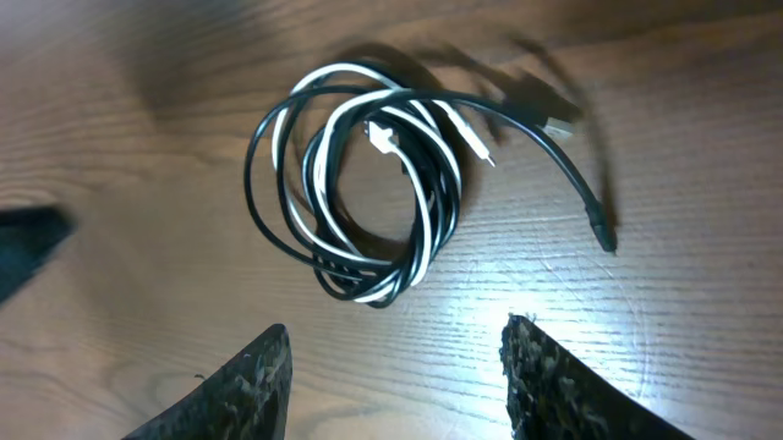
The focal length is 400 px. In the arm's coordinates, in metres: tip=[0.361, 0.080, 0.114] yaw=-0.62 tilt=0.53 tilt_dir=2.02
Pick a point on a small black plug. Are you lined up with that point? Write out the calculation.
Small black plug: at (604, 232)
Going straight down, the gripper lands at: (500, 246)
Error right in the image ≈ 0.047 m
Error up in the image ≈ 0.014 m
Image right, in the arm's axes = (cos(yaw), sin(yaw)) = (cos(-0.62), sin(-0.62)) = (0.814, -0.581)
Image up, in the arm's axes = (-sin(yaw), cos(yaw)) = (0.581, 0.814)
Move = error right × image right + error up × image up = 0.047 × (0.814, -0.581) + 0.014 × (0.581, 0.814) = (0.046, -0.016) m
Goal = tip + move = (0.361, 0.080) + (0.046, -0.016) = (0.407, 0.064) m
Distance to move = √(0.046² + (-0.016)²) = 0.049 m
Lined up (within 0.02 m)? 0.049 ≥ 0.02, so no
